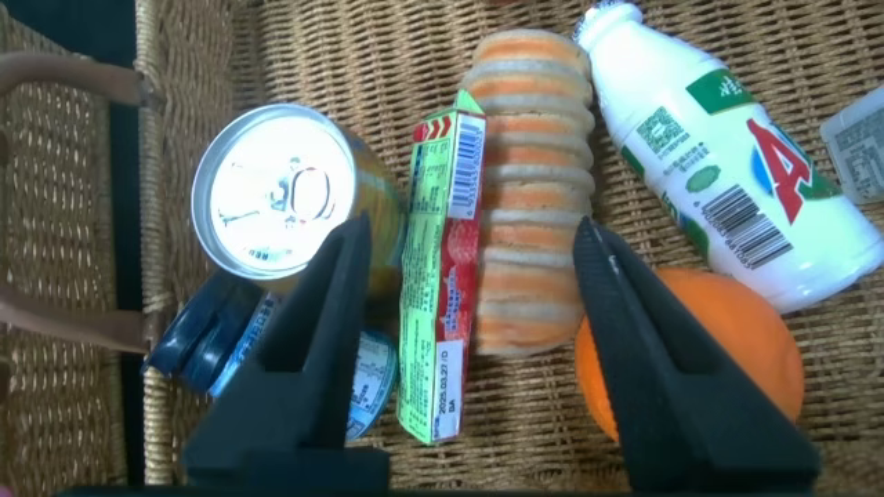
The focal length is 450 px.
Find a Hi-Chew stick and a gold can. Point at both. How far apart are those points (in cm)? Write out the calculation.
Hi-Chew stick: pixel (442, 262), depth ≈ 17.0 cm
Gold can: pixel (276, 187), depth ≈ 14.9 cm
Gap across the image ≈ 6.1 cm
Depth gap = 17.0 - 14.9 = 2.1 cm
Straight-line distance = √(gap across the image² + depth gap²) = √(6.1² + 2.1²) = 6.5 cm
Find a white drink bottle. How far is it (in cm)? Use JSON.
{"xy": [731, 152], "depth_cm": 16.5}
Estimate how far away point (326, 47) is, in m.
0.256
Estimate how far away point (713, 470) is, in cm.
7.2
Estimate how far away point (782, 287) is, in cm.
16.0
